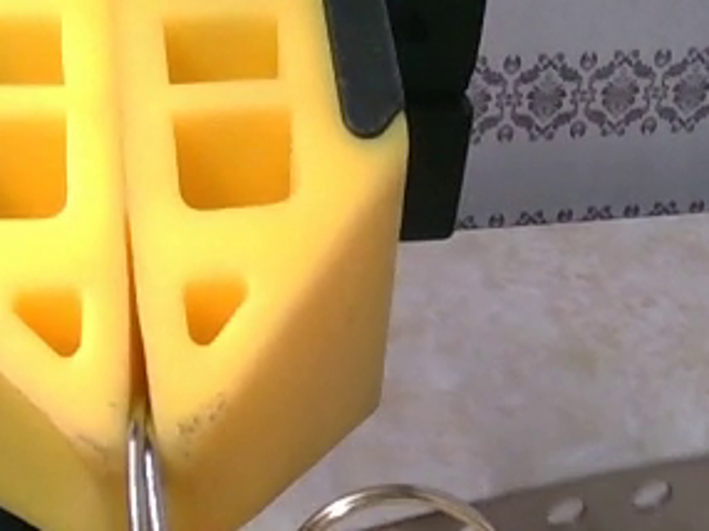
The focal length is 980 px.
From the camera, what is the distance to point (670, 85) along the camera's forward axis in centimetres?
78.1

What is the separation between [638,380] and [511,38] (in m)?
0.285

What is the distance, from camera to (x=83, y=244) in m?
0.078

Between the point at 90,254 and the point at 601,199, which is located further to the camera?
the point at 601,199

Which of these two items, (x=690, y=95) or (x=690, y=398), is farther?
(x=690, y=95)

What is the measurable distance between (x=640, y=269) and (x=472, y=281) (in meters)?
0.123

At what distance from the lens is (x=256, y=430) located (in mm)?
79

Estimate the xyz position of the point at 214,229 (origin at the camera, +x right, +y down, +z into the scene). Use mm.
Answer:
(-11, -3, 80)

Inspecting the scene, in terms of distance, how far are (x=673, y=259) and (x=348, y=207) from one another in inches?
26.23

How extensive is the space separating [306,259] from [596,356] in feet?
1.830

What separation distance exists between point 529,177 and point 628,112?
0.092m

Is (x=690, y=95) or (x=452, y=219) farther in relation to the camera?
(x=690, y=95)

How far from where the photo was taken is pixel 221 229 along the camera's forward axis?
0.081 m

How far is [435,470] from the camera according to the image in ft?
1.729

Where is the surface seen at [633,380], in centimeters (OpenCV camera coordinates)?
(17.2, 7.1, 59.1)

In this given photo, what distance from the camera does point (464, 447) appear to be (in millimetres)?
542

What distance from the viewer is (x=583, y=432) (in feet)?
1.811

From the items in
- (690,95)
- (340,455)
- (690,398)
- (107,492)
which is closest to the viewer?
(107,492)

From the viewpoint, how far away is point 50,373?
0.073m

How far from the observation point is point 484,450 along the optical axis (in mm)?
540

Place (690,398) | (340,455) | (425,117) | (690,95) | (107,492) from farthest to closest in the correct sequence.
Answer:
(690,95)
(690,398)
(340,455)
(425,117)
(107,492)

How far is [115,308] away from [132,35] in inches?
1.07

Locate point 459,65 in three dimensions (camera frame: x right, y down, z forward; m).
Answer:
(0.016, -0.029, 0.148)
